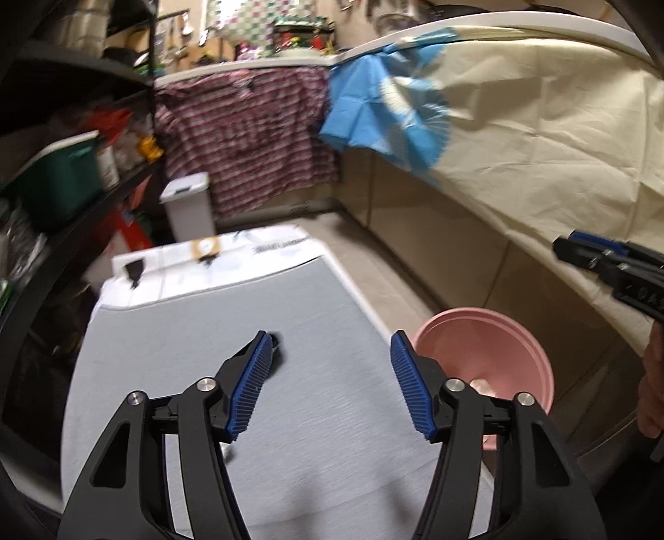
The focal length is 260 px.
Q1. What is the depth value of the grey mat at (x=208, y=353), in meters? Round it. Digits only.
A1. 0.28

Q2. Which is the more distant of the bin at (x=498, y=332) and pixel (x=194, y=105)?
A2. pixel (x=194, y=105)

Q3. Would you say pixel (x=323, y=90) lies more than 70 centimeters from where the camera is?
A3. Yes

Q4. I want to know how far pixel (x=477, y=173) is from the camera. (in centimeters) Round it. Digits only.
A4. 40

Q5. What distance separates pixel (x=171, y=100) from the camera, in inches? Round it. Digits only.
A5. 28

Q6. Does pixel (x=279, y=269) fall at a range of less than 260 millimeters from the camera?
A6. No

